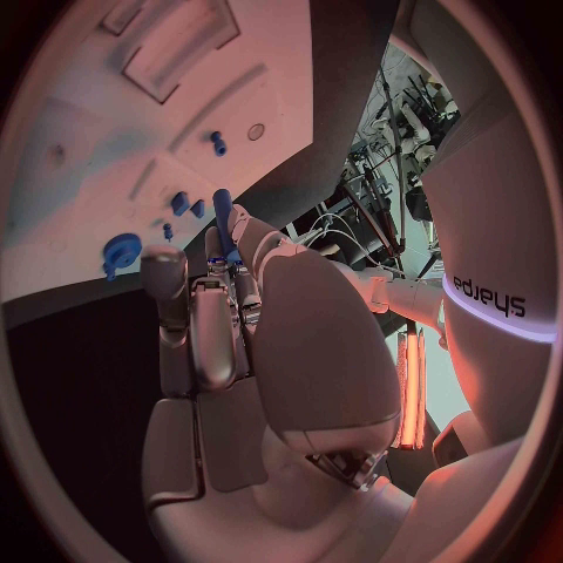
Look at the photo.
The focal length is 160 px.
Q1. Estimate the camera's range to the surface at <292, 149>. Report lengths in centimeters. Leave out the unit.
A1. 23.4

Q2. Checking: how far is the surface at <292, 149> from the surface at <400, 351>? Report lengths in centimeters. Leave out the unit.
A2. 70.2

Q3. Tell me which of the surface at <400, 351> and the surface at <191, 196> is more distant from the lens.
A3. surface at <400, 351>

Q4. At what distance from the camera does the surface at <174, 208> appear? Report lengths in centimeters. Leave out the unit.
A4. 17.2

